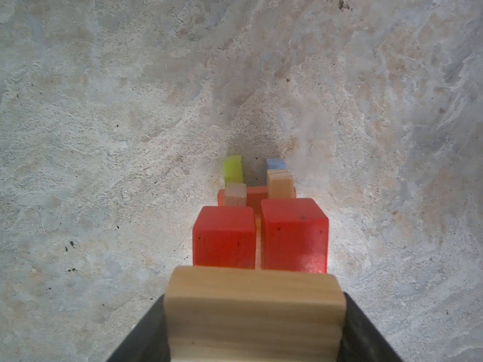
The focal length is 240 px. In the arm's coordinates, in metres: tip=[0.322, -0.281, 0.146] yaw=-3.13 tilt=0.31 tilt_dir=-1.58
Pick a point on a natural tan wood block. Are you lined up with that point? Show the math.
Natural tan wood block: pixel (256, 322)
Spot straight below the gripper: (248, 306)
Error right in the picture ≈ 0.002 m
Error up in the picture ≈ 0.004 m
Picture right, in the arm's axes = (cos(yaw), sin(yaw)) = (cos(-3.13), sin(-3.13)) = (-1.000, -0.012)
Picture up, in the arm's axes = (-sin(yaw), cos(yaw)) = (0.012, -1.000)
Move = error right × picture right + error up × picture up = 0.002 × (-1.000, -0.012) + 0.004 × (0.012, -1.000) = (-0.002, -0.004) m
Target = tip + move = (0.322, -0.281) + (-0.002, -0.004) = (0.320, -0.285) m
Length of the move = √((-0.002)² + (-0.004)²) = 0.004 m
Lined up (within 0.02 m)? 0.004 < 0.02, so yes
